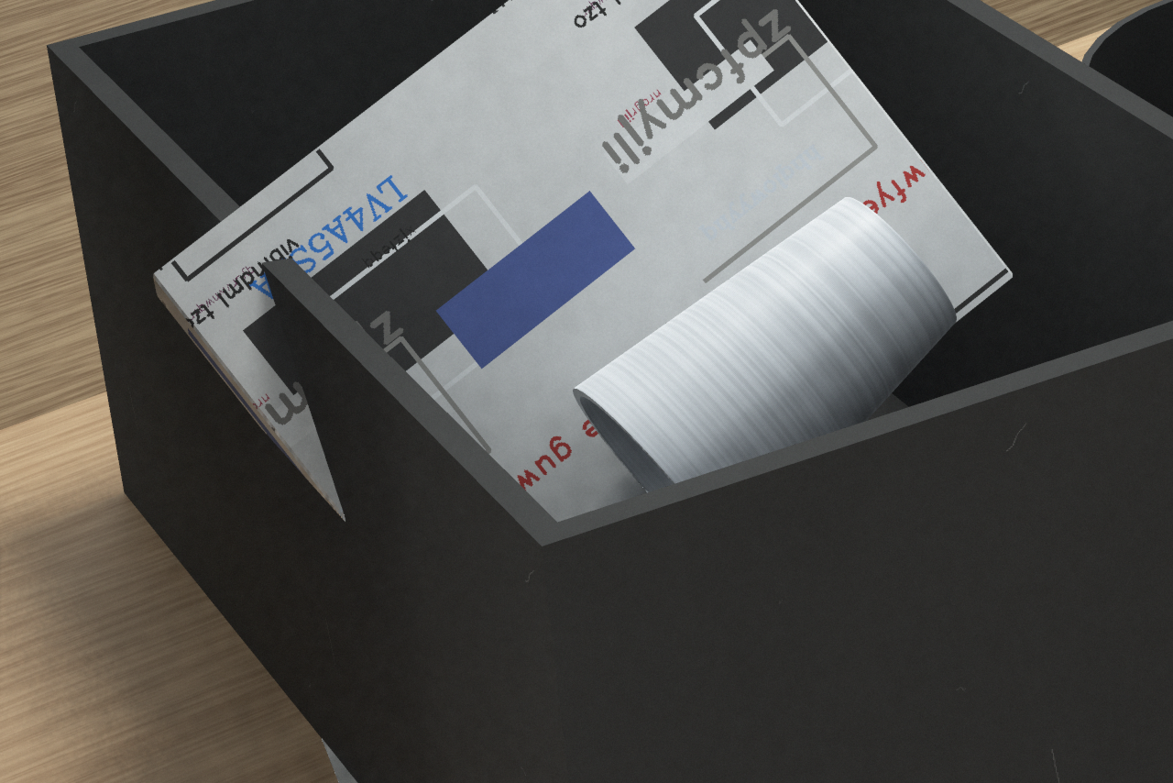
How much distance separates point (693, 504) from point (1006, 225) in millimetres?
296

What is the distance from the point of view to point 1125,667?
3.412ft

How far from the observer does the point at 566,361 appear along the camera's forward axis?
1094 mm

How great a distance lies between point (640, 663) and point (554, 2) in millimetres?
228

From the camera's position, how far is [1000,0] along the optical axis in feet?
12.873

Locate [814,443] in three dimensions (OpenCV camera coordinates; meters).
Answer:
(0.058, 0.013, 0.968)

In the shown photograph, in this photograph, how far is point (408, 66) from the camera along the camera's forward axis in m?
1.296

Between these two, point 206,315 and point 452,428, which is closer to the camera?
point 452,428

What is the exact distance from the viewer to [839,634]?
99.0cm

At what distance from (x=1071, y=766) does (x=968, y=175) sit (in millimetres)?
252

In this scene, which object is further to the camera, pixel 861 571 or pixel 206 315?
pixel 206 315

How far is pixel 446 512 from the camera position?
0.997 m

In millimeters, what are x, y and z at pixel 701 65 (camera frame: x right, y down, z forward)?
(33, -95, 1104)

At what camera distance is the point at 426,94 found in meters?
1.096

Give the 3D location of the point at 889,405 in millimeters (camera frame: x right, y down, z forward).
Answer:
(105, 5, 1323)

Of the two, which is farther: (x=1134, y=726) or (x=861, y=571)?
(x=1134, y=726)

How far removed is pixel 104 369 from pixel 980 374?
0.297 metres

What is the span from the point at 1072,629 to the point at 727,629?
0.109 meters

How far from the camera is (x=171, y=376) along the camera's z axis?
3.996 feet

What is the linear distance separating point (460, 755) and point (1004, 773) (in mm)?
149

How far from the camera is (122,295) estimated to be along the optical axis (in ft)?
4.090
